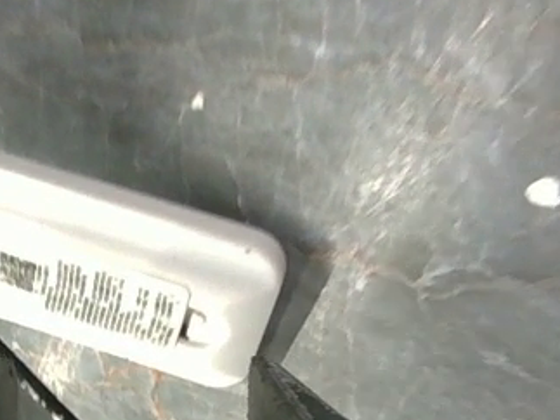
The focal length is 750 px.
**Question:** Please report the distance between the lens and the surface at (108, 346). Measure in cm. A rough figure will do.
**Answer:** I'd say 20 centimeters.

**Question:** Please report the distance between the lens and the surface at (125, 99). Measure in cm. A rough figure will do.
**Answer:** I'd say 24 centimeters.

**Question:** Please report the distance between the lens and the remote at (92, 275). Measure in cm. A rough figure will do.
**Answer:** I'd say 19 centimeters.

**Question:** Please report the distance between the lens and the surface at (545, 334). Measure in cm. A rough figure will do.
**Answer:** I'd say 18 centimeters.

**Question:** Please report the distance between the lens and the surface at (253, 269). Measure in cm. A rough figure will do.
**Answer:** I'd say 20 centimeters.

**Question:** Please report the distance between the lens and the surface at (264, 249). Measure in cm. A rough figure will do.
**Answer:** I'd say 20 centimeters.

